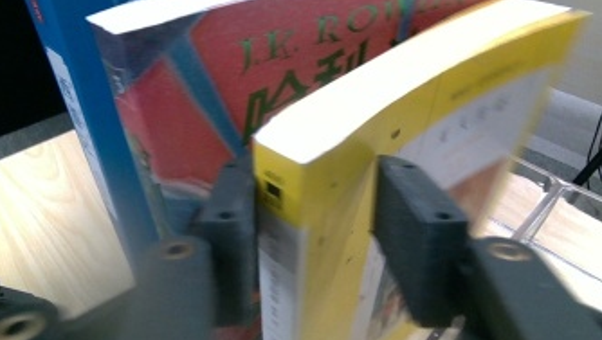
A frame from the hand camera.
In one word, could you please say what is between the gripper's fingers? Book
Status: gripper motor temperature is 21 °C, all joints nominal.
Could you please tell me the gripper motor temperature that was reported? 21 °C
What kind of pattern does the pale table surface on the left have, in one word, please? Woodgrain
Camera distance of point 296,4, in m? 0.110 metres
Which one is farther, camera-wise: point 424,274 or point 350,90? Point 350,90
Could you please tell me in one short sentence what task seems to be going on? The gripper seems to be picking up or placing a book among other books.
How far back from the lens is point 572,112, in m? 1.320 metres
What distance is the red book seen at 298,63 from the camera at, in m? 0.123 metres
